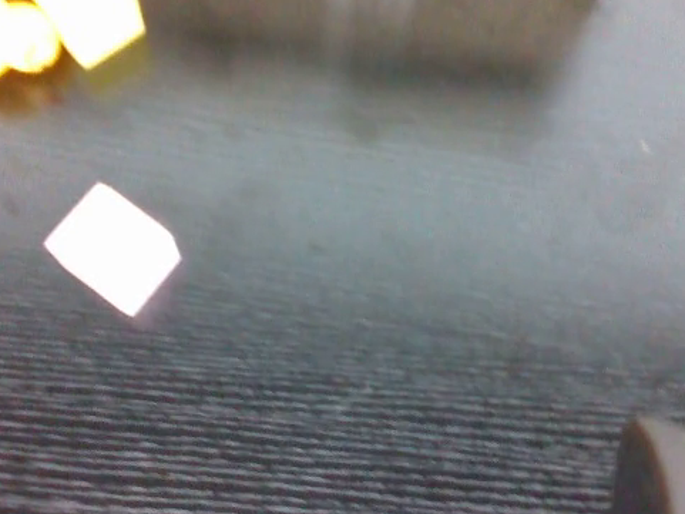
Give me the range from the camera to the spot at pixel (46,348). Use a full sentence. The image puts the spot at pixel (46,348) at a depth of 38 cm.
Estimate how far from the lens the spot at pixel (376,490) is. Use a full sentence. The spot at pixel (376,490) has a depth from the camera of 37 cm.
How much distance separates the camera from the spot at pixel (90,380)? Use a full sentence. The camera is separated from the spot at pixel (90,380) by 37 cm.
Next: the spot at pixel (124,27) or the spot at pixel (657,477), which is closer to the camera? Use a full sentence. Of the spot at pixel (657,477) and the spot at pixel (124,27), the one nearer the lens is the spot at pixel (657,477).
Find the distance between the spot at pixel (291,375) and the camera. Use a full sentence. Seen from the camera, the spot at pixel (291,375) lies at a depth of 38 cm.
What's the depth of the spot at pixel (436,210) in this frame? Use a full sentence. The camera is separated from the spot at pixel (436,210) by 41 cm.
